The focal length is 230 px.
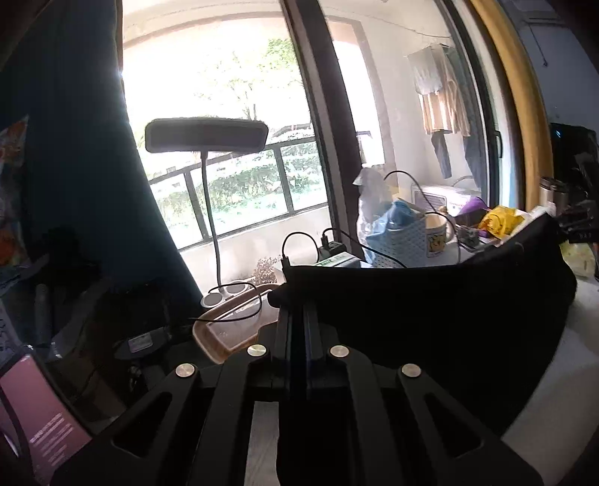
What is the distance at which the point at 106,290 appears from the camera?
0.885 feet

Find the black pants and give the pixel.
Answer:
[431, 310]

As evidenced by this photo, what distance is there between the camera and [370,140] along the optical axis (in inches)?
81.81

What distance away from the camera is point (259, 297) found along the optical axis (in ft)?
1.138

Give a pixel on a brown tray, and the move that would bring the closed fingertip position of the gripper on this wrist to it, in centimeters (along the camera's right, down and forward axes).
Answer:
(228, 329), offset (-9.3, 7.5, 15.7)

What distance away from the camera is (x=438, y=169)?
183.2 centimetres

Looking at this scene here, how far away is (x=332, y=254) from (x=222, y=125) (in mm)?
275

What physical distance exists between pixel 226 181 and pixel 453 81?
6.525ft

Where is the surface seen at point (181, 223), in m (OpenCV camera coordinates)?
(-0.958, -0.200, 1.739)

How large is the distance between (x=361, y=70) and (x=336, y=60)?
1.960 meters

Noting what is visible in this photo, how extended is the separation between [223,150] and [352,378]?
0.922ft

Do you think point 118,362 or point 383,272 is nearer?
point 383,272

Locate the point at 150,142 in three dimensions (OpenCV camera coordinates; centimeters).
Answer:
(-17.2, -12.4, 21.0)

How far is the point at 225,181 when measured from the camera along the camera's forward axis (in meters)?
1.765

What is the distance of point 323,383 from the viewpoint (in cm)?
6.6

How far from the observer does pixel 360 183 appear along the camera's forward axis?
44.0cm

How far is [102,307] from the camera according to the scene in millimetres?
252

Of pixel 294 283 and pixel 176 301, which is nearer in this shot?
pixel 294 283

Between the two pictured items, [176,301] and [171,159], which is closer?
[176,301]
